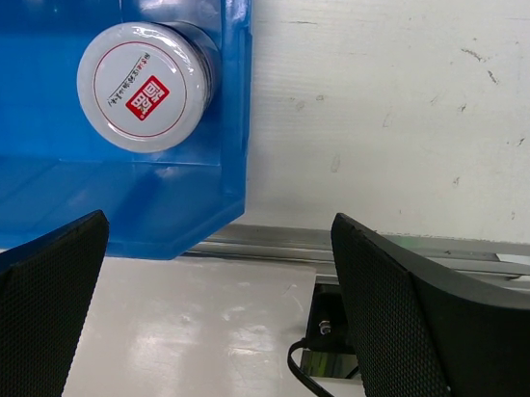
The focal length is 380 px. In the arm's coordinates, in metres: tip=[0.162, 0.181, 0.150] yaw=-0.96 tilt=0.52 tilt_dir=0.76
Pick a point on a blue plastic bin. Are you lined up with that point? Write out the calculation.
Blue plastic bin: at (18, 165)
Where the gripper would land: (237, 155)
Gap right in the image ≈ -0.169 m
Gap up in the image ≈ -0.023 m
Image right, in the arm's axes = (cos(yaw), sin(yaw)) = (cos(-0.96), sin(-0.96)) = (0.574, -0.819)
Image up, in the arm's axes = (-sin(yaw), cos(yaw)) = (0.819, 0.574)
Move = gap right * image right + gap up * image up = -0.169 * (0.574, -0.819) + (-0.023) * (0.819, 0.574) = (-0.116, 0.125) m
Goal = tip + move = (0.162, 0.181) + (-0.116, 0.125) = (0.046, 0.306) m
Length of the move = sqrt((-0.116)^2 + 0.125^2) = 0.171 m
Lined up (within 0.02 m)? 0.171 >= 0.02, so no
